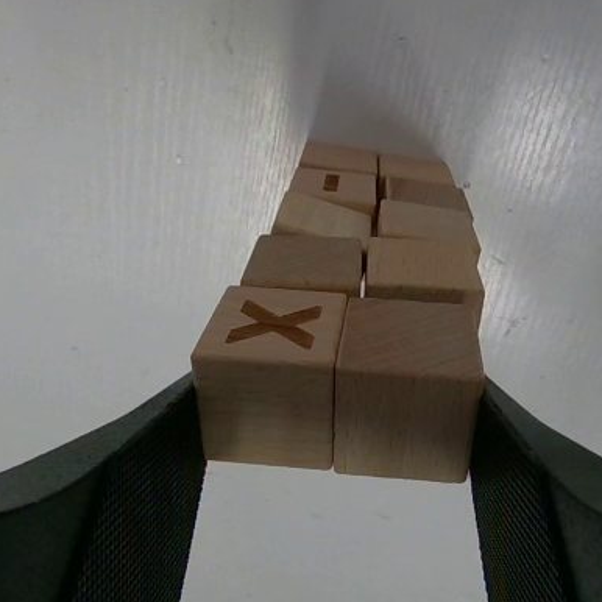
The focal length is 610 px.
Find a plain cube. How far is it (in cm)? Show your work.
Pixel: (308, 264)
Edge pixels: (248, 260), (360, 268)
Size in the image = √((360 − 248)² + (268 − 260)²) = 112 px
Real size ≈ 2.9 cm
Depth = focal length × real size / size in the image = 610 × 2.9 / 112 = 15.8 cm
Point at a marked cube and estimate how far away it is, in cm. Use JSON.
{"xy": [265, 351], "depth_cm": 12.7}
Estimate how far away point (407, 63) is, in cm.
23.7
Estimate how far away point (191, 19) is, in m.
0.230
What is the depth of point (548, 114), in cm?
24.5
